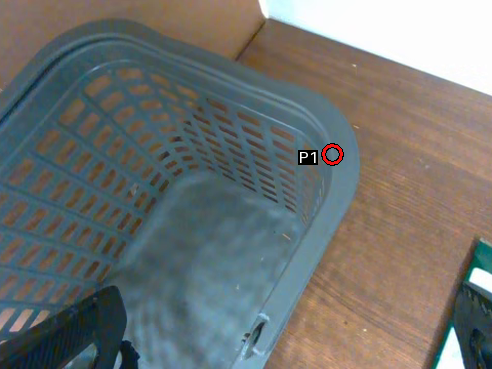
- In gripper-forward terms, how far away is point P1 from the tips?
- 13.7 cm
